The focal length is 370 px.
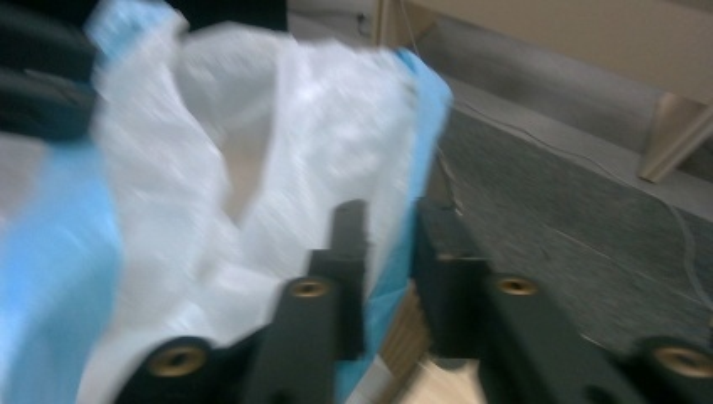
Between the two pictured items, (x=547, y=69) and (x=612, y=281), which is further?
(x=547, y=69)

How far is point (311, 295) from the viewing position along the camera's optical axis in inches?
2.71

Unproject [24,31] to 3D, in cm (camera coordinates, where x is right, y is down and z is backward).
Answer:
(-11.6, -6.0, -12.7)

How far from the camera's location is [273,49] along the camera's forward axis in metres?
0.197

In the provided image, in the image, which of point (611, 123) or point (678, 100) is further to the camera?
point (611, 123)

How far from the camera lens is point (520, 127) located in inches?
59.10

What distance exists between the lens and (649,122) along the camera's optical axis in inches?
61.65

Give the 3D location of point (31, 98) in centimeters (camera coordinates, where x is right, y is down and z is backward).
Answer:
(-9.3, -3.0, -10.4)

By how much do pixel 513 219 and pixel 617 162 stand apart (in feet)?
1.851

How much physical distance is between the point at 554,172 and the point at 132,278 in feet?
4.831

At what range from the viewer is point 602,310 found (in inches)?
41.27

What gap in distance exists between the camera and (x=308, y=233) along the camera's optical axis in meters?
0.164

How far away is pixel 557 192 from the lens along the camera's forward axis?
1301 millimetres

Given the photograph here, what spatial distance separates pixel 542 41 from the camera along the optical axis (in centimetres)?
126.1

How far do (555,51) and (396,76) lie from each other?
53.27 inches

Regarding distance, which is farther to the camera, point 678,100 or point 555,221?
point 678,100

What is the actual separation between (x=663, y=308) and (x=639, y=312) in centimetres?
7.7

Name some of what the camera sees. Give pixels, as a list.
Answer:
- bag (251, 169)
